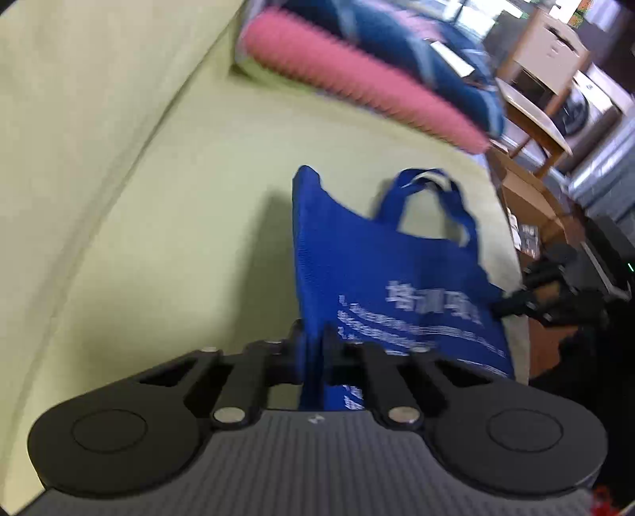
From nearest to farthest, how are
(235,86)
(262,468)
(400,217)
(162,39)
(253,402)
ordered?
(262,468) → (253,402) → (162,39) → (400,217) → (235,86)

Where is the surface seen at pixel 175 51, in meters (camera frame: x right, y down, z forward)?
(-0.159, -0.228, 0.235)

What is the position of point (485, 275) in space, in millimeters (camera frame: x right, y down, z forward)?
(198, 19, 316)

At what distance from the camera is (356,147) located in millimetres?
416

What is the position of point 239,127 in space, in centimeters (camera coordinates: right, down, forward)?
(-11.3, -18.5, 37.3)

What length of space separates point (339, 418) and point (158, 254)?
0.260 meters

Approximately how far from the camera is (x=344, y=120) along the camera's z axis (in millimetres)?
461

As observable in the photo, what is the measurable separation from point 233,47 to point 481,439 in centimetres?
58.1

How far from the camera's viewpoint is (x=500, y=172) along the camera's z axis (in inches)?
32.59

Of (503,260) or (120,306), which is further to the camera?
(503,260)

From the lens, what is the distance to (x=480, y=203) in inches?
17.56

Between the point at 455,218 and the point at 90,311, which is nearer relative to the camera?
the point at 90,311

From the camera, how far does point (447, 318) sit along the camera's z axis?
0.256 meters

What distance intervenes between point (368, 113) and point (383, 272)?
357 millimetres

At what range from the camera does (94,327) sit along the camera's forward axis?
20.7 cm

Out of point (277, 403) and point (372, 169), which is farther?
point (372, 169)

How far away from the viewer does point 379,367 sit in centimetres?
8.3

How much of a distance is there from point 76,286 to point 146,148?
19.8 centimetres

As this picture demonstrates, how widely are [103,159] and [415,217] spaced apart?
0.362 meters

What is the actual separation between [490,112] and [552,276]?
32.8 cm

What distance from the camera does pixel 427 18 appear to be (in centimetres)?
49.7

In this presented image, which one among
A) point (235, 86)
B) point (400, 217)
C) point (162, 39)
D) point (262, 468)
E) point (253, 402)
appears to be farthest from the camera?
point (235, 86)

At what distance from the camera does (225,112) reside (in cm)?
38.4
